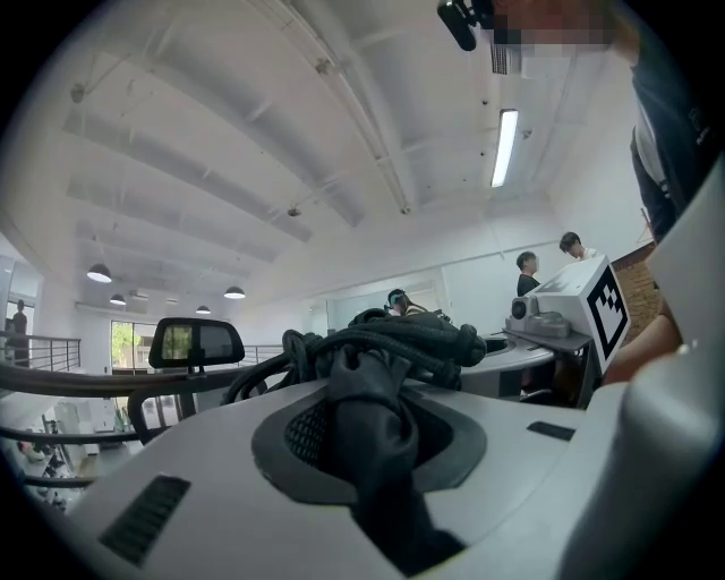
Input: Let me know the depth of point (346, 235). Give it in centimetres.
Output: 389 centimetres.
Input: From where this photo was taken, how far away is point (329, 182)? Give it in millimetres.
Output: 2612 millimetres.
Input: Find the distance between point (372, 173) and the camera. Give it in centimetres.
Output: 252 centimetres.
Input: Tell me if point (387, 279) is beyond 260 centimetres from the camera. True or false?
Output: True.
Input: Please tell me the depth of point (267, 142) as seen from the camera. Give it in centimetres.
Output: 172 centimetres.
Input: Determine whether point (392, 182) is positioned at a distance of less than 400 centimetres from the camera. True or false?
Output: True.
